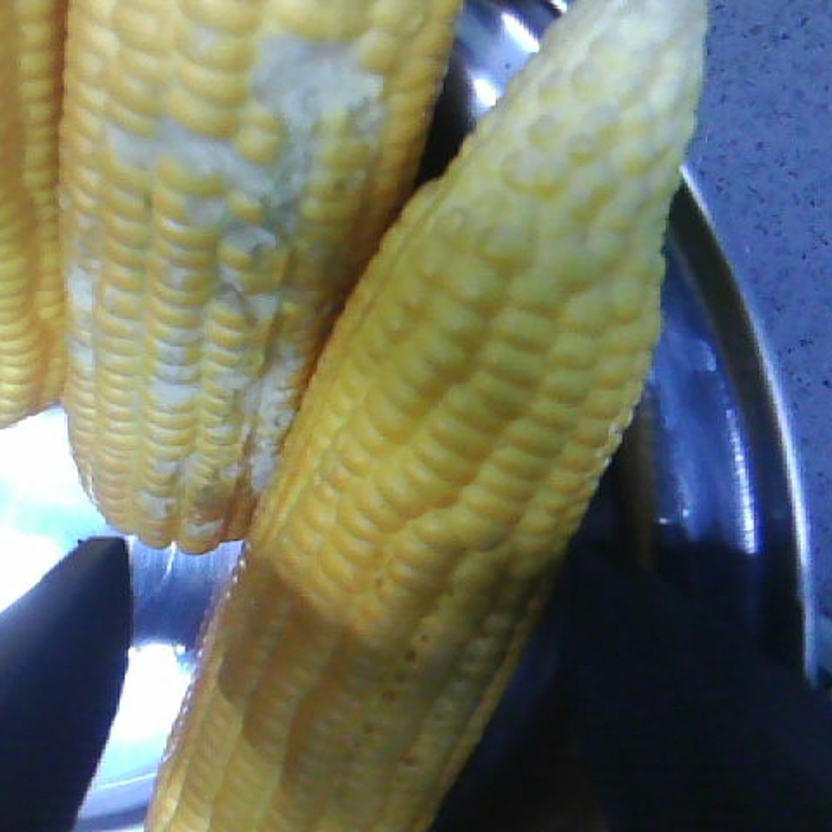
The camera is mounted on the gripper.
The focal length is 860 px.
[INFO] the cob at pixel column 477, row 385 left/right of gripper: right
[INFO] lateral correction for the corn at pixel column 245, row 137: left
[INFO] the corn at pixel column 245, row 137 vertical alignment error from the gripper's centerline, hand camera: up: 6.2 cm
[INFO] estimated depth of the cob at pixel column 477, row 385: 9.1 cm
[INFO] required vertical gripper shift to the cob at pixel column 477, row 385, wrist frame: up: 3.9 cm
